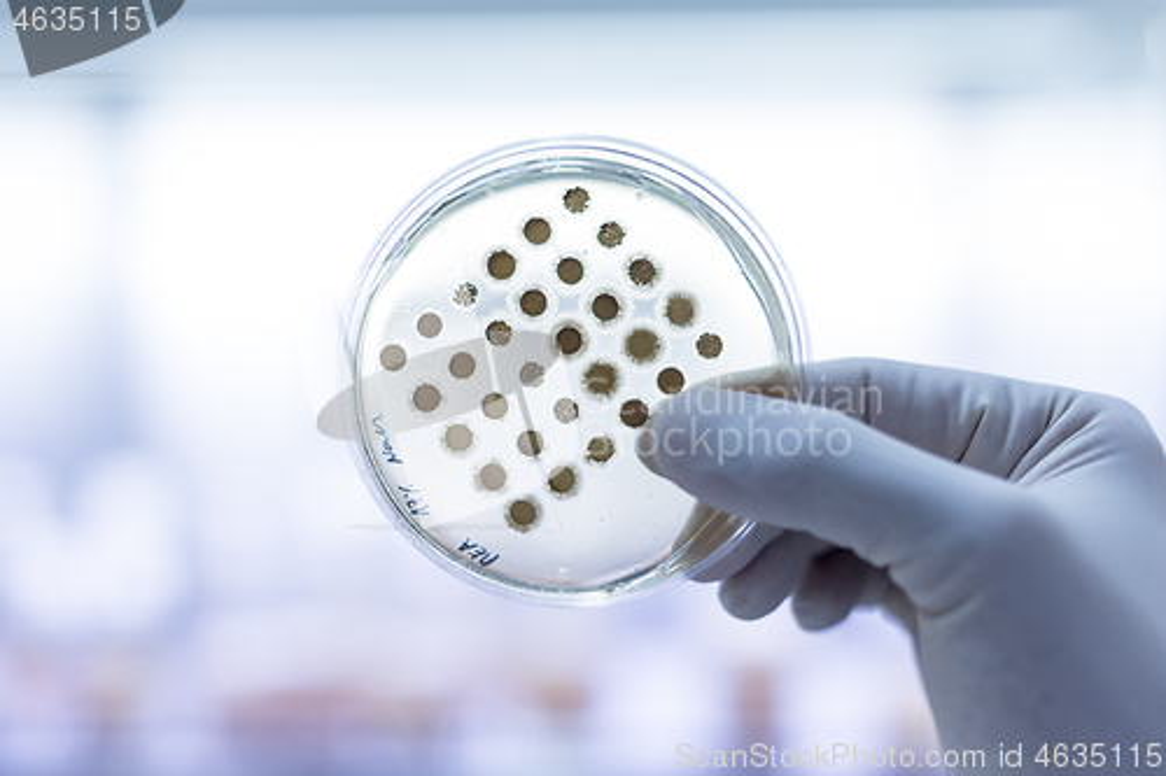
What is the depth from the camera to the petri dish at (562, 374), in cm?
31.4
